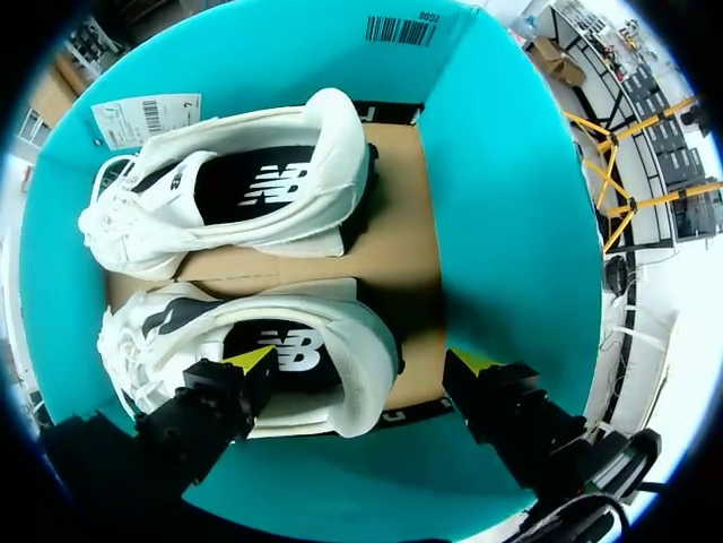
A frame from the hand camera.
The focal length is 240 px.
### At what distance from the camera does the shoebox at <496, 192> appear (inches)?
About 4.5 inches

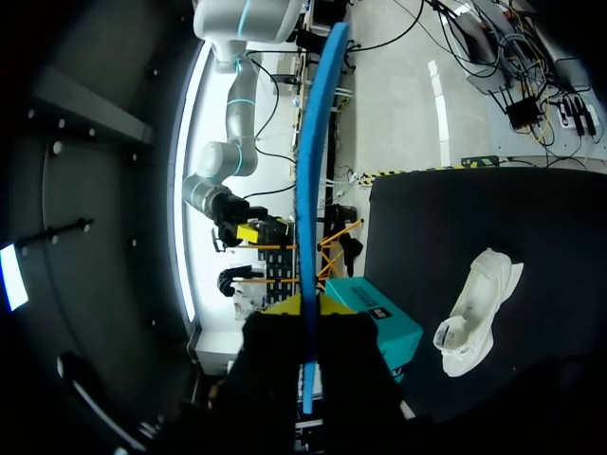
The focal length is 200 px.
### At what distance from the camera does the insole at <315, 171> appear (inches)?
About 2.9 inches

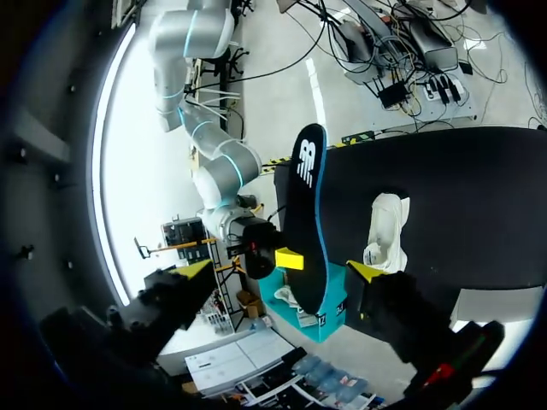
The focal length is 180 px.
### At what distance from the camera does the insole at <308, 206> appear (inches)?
About 8.2 inches

